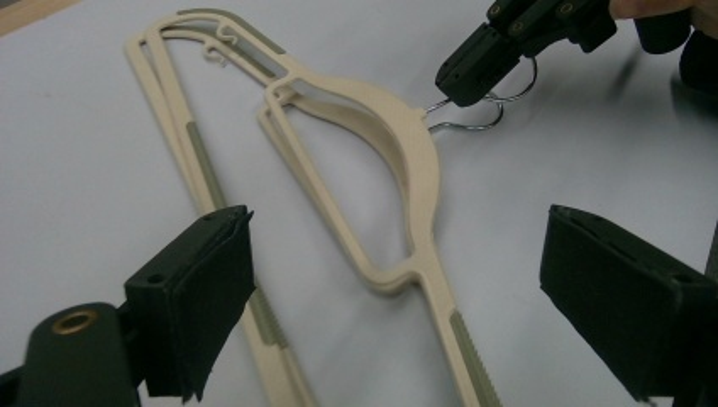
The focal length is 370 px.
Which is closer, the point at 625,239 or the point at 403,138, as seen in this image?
the point at 625,239

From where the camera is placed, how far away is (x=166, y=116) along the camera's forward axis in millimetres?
249

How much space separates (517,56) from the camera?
194 mm

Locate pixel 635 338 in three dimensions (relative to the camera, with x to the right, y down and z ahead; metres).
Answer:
(0.053, 0.026, 0.070)

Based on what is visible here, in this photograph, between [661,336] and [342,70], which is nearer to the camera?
[661,336]

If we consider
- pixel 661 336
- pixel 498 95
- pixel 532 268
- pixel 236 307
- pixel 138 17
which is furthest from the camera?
pixel 138 17

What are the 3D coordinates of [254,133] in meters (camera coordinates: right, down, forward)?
(-0.069, -0.046, 0.241)

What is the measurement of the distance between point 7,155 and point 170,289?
257 mm

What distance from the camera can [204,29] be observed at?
0.991 ft

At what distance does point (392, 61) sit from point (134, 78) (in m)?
0.194

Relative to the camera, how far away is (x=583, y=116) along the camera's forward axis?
25.0 centimetres

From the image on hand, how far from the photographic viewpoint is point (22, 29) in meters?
0.306

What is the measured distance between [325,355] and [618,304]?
0.125 m

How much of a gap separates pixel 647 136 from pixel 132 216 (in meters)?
0.324

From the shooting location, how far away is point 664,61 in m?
0.281

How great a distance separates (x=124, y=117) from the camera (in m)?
0.250

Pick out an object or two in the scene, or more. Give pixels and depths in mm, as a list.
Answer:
- metal hook [498,114]: 251 mm

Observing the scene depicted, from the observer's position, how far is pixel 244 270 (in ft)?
0.300
